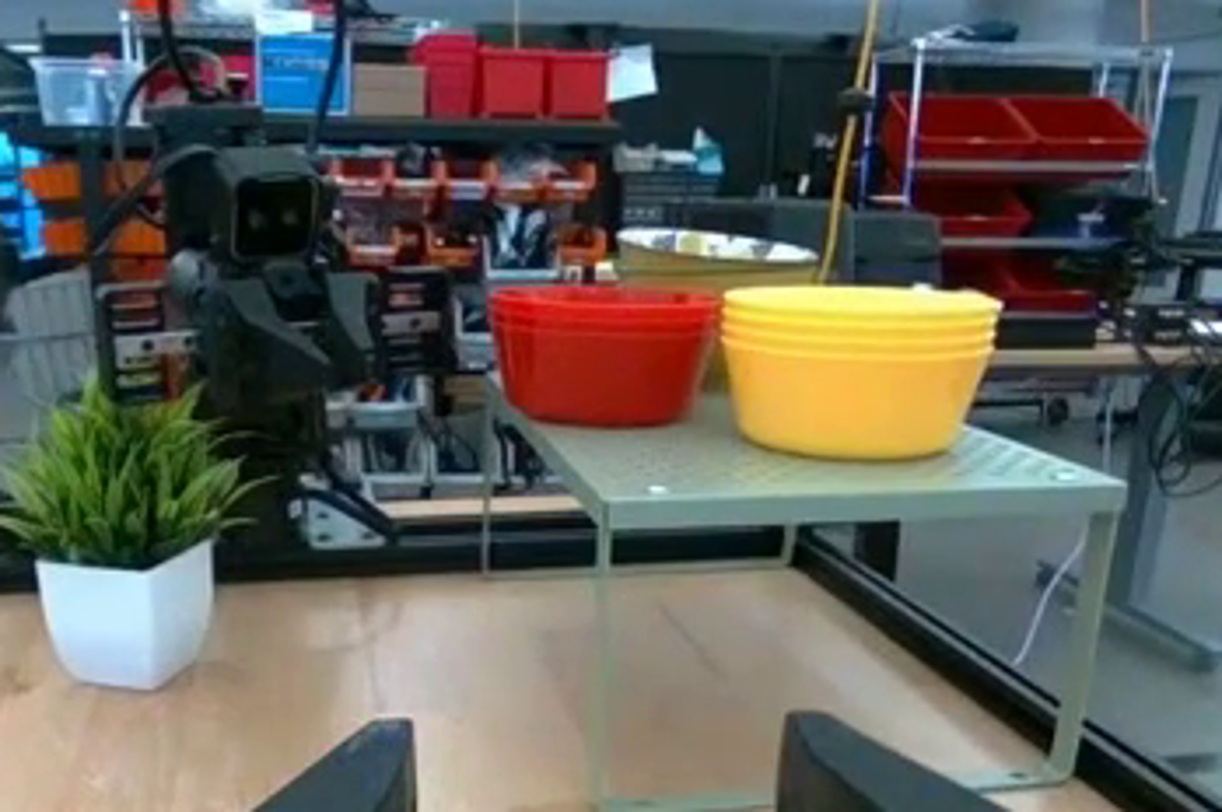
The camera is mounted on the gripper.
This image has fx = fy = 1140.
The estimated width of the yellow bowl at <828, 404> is 4.2 centimetres.
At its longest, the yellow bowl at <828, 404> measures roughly 9.8 centimetres.
